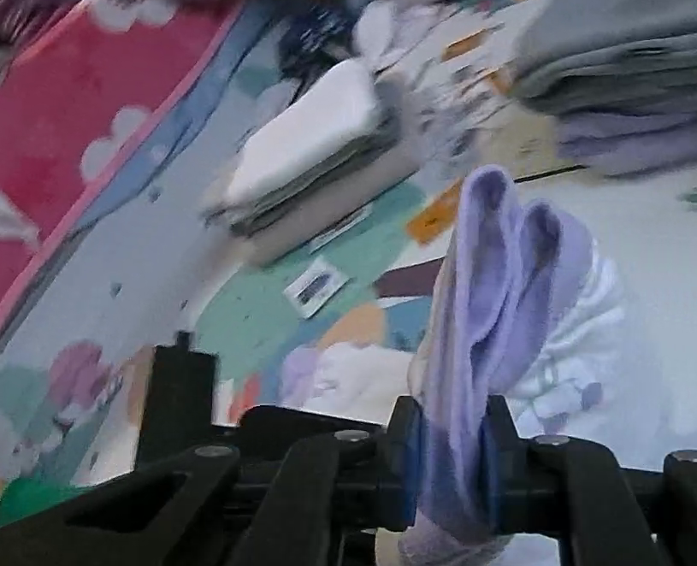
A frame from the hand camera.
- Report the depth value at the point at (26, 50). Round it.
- 98 cm
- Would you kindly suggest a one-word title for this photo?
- Laundry
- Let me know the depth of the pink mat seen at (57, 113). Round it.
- 100 cm
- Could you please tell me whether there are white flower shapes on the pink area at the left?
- Yes, there are.
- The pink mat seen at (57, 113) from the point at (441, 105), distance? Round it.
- 67 cm
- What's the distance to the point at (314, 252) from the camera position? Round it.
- 72 cm
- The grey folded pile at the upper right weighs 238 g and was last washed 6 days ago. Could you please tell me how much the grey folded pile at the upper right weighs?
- 238 g
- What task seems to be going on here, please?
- A black gripper seems to be handling or folding a lilac and white cloth item.
